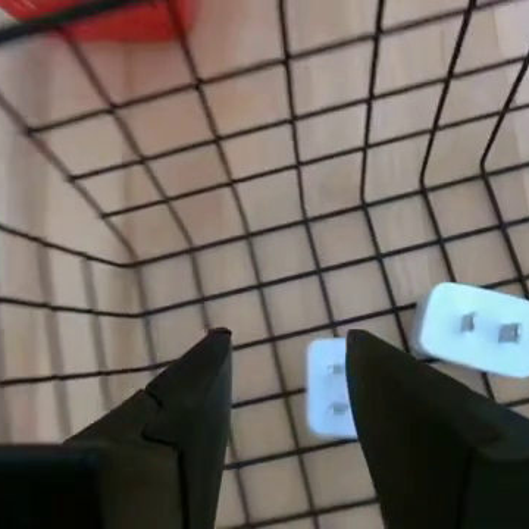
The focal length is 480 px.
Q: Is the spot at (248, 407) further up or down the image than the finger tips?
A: In the image, the spot at (248, 407) appears further down.
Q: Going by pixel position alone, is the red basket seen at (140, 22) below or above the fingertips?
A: The red basket seen at (140, 22) appears above the fingertips in the photo.
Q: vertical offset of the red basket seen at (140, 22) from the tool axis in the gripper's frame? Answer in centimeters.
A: Looks like 8.7 cm up.
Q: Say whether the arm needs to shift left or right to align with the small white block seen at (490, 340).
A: Should be right.
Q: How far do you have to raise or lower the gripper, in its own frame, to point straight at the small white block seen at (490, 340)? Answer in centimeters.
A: Move 2.6 cm down.
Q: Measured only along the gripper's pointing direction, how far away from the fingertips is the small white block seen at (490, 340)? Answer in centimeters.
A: Something like 4.9 cm.
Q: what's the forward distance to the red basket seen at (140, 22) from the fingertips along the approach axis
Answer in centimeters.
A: Roughly 17.0 cm ahead of the tips.
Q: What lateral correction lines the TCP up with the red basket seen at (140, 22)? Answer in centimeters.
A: It comes to 6.2 cm left.
